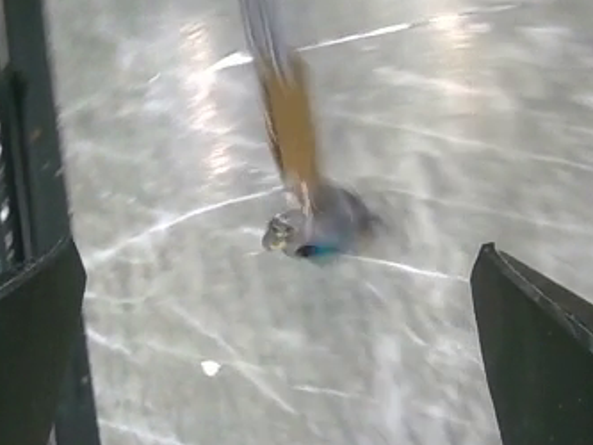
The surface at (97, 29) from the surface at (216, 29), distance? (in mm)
76mm
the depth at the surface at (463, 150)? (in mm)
386mm
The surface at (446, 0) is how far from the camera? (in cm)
39.0cm
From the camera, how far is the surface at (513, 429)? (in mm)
124mm
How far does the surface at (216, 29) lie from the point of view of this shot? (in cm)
41.1cm
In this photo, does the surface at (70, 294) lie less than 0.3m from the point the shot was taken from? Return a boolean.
true
